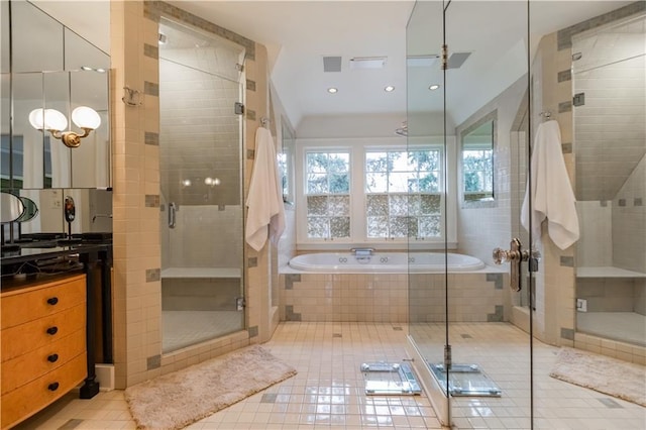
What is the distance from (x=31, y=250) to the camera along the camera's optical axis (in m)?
1.62

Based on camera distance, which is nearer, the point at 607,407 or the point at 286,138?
the point at 607,407

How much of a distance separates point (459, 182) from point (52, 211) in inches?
117

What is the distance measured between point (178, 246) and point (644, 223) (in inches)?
115

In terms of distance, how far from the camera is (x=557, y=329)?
1.39m

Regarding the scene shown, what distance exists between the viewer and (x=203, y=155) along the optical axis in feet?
9.14

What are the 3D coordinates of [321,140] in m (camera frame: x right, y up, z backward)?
(-0.02, 1.09, -4.43)

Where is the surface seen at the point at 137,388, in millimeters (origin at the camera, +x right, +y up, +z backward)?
(-1174, -1097, -1912)

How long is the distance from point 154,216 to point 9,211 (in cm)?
84

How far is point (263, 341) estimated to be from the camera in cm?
260

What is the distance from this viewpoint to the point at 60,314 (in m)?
1.62

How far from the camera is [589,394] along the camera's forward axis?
1.25 m

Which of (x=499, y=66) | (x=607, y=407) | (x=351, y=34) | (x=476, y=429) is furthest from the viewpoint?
(x=351, y=34)

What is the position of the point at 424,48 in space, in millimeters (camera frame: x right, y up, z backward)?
(748, 1225, -2225)

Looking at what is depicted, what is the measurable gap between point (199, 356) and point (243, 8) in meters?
2.55

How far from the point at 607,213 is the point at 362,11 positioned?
1939 mm

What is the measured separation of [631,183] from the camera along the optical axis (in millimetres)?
1304

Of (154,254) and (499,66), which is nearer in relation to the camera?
(499,66)

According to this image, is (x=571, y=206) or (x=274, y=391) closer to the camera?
(x=571, y=206)

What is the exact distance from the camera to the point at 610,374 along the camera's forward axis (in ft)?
4.06

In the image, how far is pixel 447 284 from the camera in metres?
2.08

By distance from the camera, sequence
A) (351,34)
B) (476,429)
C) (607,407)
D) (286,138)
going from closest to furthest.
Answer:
(607,407), (476,429), (351,34), (286,138)

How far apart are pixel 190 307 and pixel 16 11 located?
93.7 inches
